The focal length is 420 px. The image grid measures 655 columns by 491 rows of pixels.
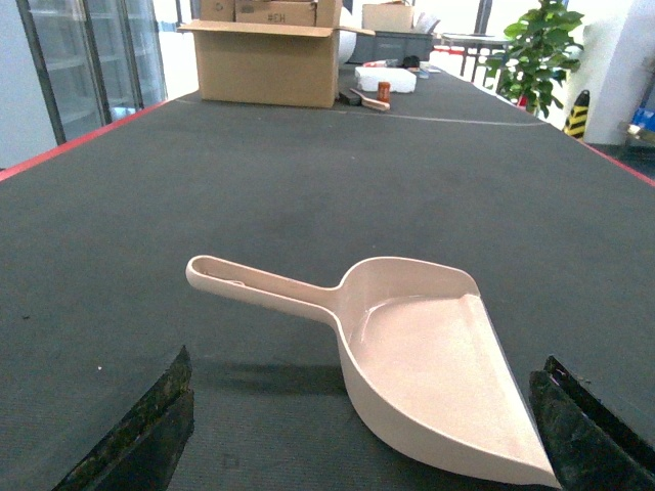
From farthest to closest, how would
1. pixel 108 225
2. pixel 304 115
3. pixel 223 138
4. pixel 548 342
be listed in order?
pixel 304 115 → pixel 223 138 → pixel 108 225 → pixel 548 342

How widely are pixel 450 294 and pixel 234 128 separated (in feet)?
2.915

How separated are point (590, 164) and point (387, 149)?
472 mm

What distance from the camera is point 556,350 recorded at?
1.319 ft

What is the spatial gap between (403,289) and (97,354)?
1.012 ft

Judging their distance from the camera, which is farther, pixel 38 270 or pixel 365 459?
pixel 38 270

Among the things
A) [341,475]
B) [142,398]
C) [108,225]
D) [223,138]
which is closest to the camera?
[142,398]

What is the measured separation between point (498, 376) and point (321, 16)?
1260mm

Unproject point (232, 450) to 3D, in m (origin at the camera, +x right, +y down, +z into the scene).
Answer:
(-0.076, 0.143, 0.298)

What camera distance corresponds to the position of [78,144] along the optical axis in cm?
94.8

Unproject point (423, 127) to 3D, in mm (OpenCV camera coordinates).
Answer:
(269, -404, 1291)

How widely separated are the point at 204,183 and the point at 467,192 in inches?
19.77

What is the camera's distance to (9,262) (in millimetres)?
504

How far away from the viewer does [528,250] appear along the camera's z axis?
59.0 cm

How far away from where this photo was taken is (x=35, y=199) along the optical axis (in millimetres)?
673

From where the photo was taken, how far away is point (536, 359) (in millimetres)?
390

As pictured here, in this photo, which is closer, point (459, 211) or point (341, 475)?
point (341, 475)

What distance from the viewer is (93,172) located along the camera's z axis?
79.6 cm

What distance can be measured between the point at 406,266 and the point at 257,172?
1.644 feet

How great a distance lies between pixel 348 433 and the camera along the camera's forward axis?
0.314 metres

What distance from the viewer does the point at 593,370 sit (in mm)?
378

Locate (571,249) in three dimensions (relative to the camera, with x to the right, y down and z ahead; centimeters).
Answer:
(34.0, -0.9, 59.4)

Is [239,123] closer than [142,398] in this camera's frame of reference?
No
